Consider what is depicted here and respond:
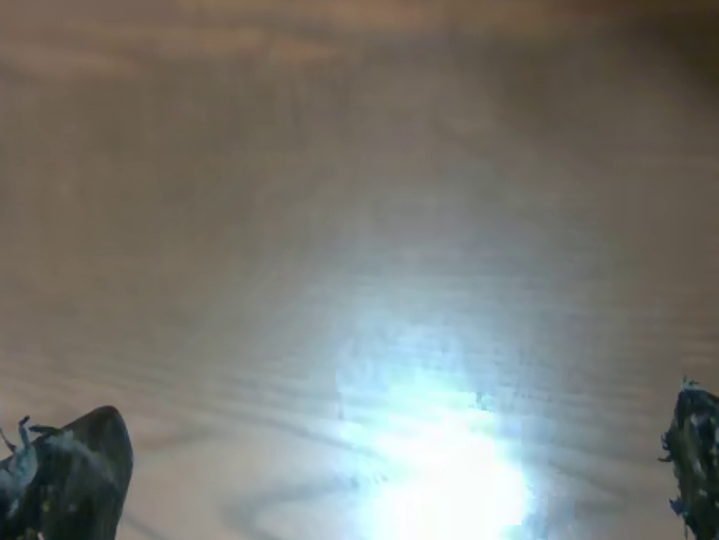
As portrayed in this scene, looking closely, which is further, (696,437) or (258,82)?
(258,82)

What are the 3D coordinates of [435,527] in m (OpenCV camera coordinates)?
(0.036, 0.119, 0.249)

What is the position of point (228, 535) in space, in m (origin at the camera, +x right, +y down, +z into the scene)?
(-0.069, 0.142, 0.291)

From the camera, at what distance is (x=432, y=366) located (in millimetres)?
235

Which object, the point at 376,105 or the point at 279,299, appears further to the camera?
the point at 279,299

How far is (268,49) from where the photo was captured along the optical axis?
234 mm

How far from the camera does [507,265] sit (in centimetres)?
21.6

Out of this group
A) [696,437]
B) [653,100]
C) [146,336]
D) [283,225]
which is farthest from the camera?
[146,336]

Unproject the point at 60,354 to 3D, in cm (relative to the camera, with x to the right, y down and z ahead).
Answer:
(-16.6, 4.7, 30.6)

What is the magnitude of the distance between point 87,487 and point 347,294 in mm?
163

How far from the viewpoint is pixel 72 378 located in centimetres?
30.7

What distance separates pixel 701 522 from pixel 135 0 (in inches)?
11.15

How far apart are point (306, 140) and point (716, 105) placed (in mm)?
158

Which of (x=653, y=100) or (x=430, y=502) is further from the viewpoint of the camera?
(x=430, y=502)

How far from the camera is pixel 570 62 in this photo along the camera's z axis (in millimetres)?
195

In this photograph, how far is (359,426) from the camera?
0.25 metres

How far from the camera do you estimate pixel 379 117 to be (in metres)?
0.22

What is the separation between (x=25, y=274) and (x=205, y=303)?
115 mm

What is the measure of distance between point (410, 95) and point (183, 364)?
0.17 m

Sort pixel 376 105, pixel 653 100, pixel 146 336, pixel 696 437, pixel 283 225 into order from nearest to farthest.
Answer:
pixel 696 437
pixel 653 100
pixel 376 105
pixel 283 225
pixel 146 336

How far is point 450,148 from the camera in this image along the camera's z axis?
0.22 metres

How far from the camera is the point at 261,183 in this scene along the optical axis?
24.7 cm

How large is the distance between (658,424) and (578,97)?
132mm
